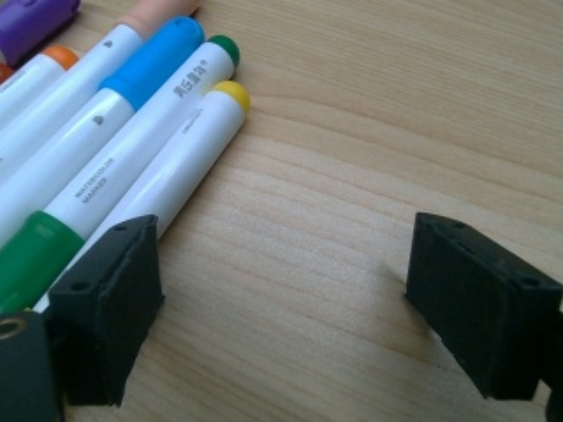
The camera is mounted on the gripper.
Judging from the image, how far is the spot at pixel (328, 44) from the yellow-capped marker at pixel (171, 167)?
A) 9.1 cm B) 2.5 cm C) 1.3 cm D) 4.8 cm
A
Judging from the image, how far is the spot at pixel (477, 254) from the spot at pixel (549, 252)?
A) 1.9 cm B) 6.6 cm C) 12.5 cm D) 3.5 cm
B
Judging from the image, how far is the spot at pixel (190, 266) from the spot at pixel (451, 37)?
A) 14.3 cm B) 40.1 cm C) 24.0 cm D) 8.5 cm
A
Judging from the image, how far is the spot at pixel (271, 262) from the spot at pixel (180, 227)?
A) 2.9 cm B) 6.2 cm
A
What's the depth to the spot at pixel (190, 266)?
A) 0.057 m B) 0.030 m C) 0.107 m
C
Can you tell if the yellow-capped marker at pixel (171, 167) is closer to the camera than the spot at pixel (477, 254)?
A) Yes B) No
B
